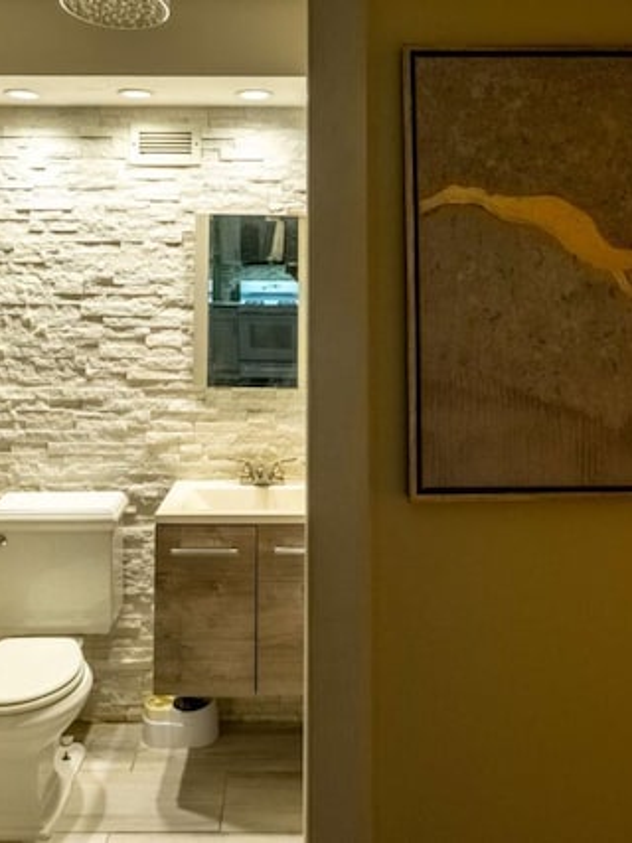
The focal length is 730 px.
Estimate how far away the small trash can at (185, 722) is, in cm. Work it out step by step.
Edges: (142, 722), (219, 722)
Real size ≈ 29.5 cm
Size in the image = 219 − 142 = 77 px
Depth = focal length × real size / size in the image = 730 × 29.5 / 77 = 279.7 cm
